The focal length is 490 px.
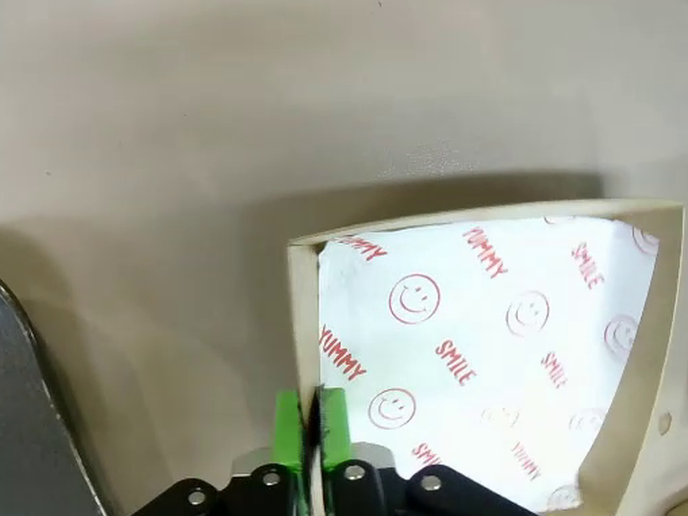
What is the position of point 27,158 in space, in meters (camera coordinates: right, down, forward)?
(-0.103, -0.033, 0.135)

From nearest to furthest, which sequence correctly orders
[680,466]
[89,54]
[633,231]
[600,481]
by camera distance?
[89,54]
[633,231]
[600,481]
[680,466]

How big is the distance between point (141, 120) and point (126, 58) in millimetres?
21

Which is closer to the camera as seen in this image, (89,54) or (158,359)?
(89,54)

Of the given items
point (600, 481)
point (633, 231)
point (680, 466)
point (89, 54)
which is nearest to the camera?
point (89, 54)

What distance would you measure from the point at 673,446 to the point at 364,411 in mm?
182

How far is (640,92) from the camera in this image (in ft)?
0.510

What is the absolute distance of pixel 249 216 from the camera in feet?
0.492

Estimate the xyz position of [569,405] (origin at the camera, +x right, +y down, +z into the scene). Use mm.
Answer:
(96, 62, 186)

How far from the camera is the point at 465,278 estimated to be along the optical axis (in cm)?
16.4

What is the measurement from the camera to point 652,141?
16.1 cm

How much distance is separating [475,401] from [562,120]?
4.29 inches

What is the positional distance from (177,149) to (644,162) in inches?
6.63

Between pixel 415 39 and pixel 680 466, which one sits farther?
pixel 680 466

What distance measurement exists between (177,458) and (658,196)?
0.709 feet

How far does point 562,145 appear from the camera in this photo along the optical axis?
0.157 metres

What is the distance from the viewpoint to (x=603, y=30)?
14.8 centimetres

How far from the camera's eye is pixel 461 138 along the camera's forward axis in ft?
0.498

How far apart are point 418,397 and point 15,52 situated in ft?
0.615

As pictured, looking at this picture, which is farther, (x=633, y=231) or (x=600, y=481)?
(x=600, y=481)

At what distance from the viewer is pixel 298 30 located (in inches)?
5.39

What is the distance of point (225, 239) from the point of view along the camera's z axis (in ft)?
0.494

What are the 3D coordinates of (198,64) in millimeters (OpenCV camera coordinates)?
(-44, -59, 136)
